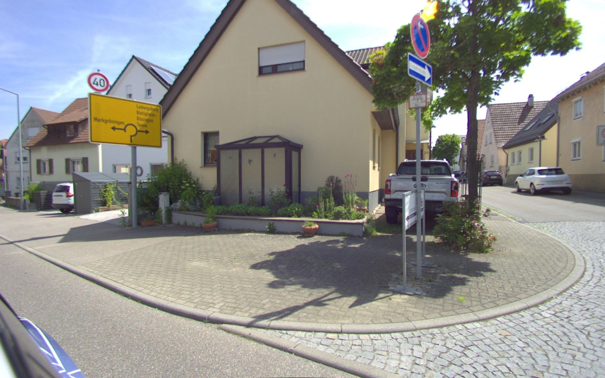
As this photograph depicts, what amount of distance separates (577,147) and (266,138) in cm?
2187

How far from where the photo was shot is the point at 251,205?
976 centimetres

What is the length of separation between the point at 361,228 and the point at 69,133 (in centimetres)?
2993

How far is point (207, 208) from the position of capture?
30.3 ft

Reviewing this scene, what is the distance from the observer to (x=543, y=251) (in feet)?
18.8

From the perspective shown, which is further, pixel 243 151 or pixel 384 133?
pixel 384 133

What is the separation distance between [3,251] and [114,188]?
29.1ft

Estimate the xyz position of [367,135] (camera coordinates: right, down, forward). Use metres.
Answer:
(2.18, -1.58, 9.86)

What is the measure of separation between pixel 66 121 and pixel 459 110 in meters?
32.1

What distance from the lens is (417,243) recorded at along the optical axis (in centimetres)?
660

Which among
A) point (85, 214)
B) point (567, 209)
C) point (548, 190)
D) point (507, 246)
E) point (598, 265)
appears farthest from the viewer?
point (548, 190)

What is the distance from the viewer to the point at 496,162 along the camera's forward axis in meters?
35.8

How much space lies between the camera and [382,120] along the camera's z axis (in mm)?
11696

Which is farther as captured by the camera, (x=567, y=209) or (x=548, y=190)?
(x=548, y=190)

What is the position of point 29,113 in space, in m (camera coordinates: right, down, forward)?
(-32.31, -8.73, 37.81)

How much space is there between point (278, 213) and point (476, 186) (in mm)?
4986

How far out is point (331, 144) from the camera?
10.2 m

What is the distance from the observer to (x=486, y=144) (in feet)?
130

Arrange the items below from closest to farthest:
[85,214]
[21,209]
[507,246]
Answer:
[507,246]
[85,214]
[21,209]

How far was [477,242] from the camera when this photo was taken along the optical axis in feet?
19.9

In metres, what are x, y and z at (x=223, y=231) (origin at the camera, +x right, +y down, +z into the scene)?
(-2.14, 1.20, 9.01)

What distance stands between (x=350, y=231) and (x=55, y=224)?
12.2 m

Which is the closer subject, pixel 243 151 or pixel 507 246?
pixel 507 246
